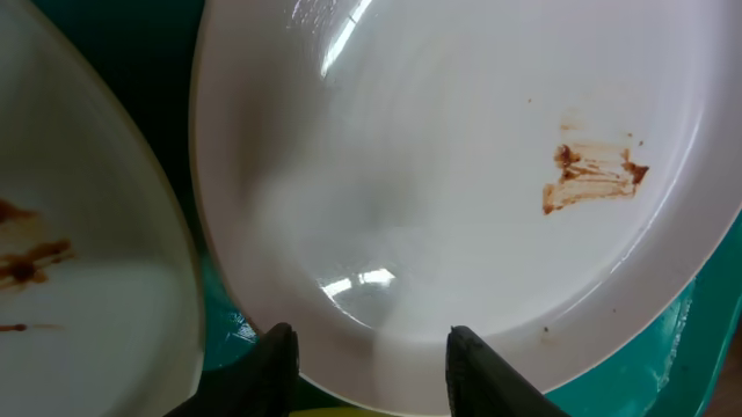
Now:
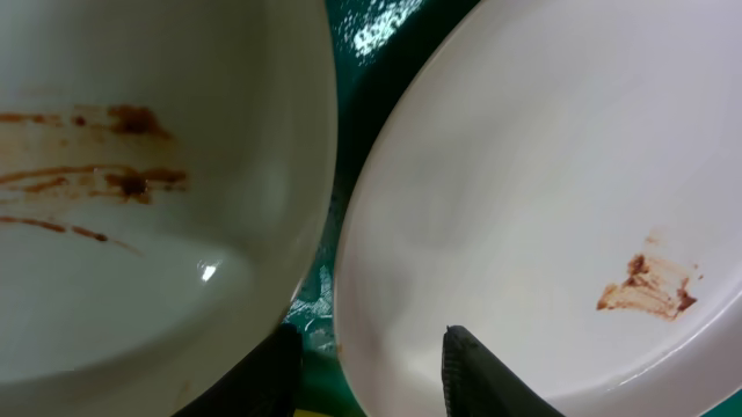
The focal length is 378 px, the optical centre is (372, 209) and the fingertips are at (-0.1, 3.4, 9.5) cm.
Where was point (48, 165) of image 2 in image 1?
out of view
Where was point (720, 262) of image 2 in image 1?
[656, 118]
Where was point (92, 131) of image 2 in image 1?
out of view
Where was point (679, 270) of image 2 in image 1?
[614, 145]
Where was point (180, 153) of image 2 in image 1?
[50, 224]
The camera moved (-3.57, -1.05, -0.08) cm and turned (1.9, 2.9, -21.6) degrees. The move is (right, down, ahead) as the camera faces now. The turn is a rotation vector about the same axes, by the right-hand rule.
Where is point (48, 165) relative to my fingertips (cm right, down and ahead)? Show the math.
Same point in image 1: out of view, so can't triangulate
Estimated depth ≈ 8.6 cm
Right of the camera = (x − centre x) × depth / focal length = (48 − 372) × 8.6 / 378 = -7.4 cm
Down from the camera = (y − centre y) × depth / focal length = (165 − 209) × 8.6 / 378 = -1.0 cm
From the fingertips = (right, down, depth) − fingertips = (-7.4, -1.0, 8.6) − (-0.1, 3.4, 9.5) = (-7.3, -4.4, -0.9) cm
If I closed now, would that point be between the fingertips? no
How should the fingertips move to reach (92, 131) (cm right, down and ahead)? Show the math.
Same point in image 1: out of view, so can't triangulate
Estimated depth ≈ 8.5 cm
Right of the camera = (x − centre x) × depth / focal length = (92 − 372) × 8.5 / 378 = -6.3 cm
Down from the camera = (y − centre y) × depth / focal length = (131 − 209) × 8.5 / 378 = -1.8 cm
From the fingertips = (right, down, depth) − fingertips = (-6.3, -1.8, 8.5) − (-0.1, 3.4, 9.5) = (-6.2, -5.2, -1.0) cm
If I closed now, would that point be between the fingertips? no
